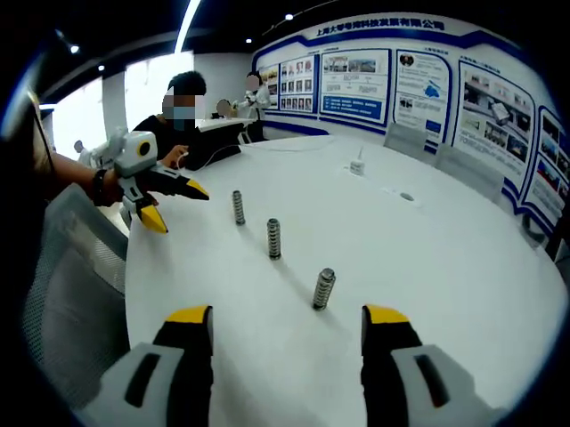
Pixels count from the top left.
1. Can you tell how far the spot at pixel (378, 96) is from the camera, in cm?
168.2 centimetres
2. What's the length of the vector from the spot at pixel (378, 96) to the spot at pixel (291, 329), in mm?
2434 millimetres
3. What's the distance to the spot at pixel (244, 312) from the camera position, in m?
0.179 metres
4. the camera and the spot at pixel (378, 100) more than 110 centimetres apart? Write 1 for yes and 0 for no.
1
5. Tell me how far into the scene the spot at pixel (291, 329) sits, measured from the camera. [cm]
16.5 centimetres
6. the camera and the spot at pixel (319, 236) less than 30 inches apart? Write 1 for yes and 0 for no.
1
